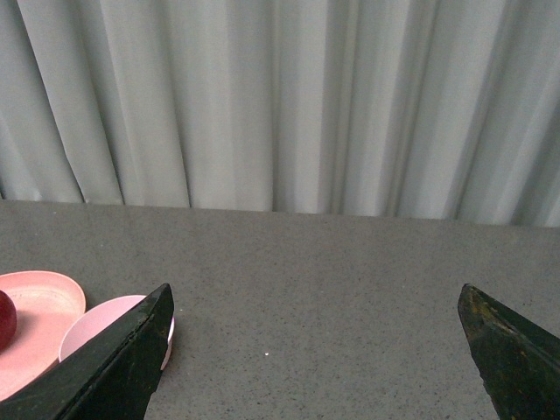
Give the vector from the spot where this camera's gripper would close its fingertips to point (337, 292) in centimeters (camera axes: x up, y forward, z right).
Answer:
(-9.4, 41.7, 7.7)

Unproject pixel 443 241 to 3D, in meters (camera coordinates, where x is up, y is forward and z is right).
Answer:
(-0.051, 0.637, 0.299)

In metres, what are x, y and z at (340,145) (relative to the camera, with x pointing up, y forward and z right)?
(0.136, 0.690, 0.119)

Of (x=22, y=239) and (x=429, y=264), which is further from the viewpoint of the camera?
(x=22, y=239)

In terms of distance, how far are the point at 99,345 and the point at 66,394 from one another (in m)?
0.013

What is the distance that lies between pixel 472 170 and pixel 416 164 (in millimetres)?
115

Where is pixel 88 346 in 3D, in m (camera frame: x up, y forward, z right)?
(-0.028, 0.073, -0.040)

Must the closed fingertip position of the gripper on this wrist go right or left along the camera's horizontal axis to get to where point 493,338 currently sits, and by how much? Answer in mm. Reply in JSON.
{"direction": "right", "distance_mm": 44}

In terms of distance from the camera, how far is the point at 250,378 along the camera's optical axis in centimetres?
39.4

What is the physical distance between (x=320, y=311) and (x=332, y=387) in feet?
0.378

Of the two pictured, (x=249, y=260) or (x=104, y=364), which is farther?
(x=249, y=260)

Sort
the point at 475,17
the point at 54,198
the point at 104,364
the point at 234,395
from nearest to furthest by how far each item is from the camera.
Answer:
the point at 104,364 < the point at 234,395 < the point at 475,17 < the point at 54,198

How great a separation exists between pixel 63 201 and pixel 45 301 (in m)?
0.329

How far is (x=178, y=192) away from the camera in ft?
2.351

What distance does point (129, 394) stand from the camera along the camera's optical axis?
77mm

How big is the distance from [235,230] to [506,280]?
1.514 ft

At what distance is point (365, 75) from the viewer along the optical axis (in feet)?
2.031

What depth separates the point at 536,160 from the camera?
652 millimetres

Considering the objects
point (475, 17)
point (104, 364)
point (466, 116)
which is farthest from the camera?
point (466, 116)

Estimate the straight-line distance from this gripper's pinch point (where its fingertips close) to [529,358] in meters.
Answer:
0.053

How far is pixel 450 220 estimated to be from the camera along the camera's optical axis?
2.305ft

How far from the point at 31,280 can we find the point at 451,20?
0.769 metres

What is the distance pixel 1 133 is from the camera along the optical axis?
0.672 meters

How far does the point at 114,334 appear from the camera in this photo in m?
0.076

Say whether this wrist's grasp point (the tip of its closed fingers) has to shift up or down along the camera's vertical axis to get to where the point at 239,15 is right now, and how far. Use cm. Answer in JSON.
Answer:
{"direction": "up", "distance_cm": 33.5}

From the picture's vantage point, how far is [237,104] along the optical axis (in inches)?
24.33

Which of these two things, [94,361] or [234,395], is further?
[234,395]
